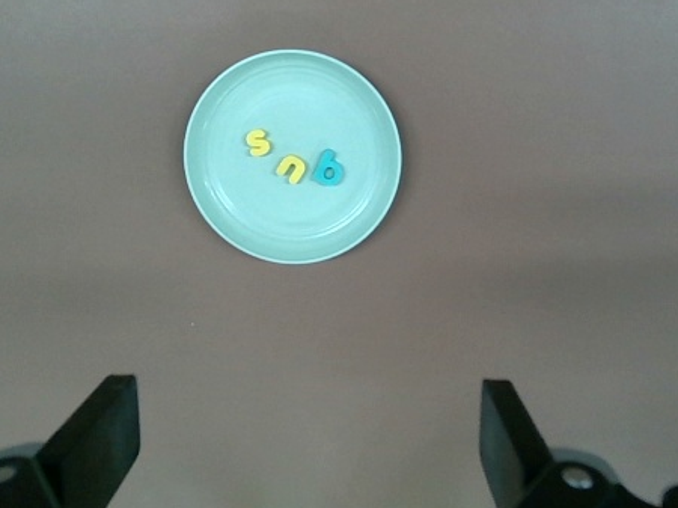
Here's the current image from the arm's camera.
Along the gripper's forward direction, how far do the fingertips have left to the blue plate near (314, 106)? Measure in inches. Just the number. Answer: 15.4
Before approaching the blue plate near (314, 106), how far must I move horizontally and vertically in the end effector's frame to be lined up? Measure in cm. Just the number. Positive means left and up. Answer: [2.2, 8.4]
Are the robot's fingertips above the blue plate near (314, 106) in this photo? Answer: no
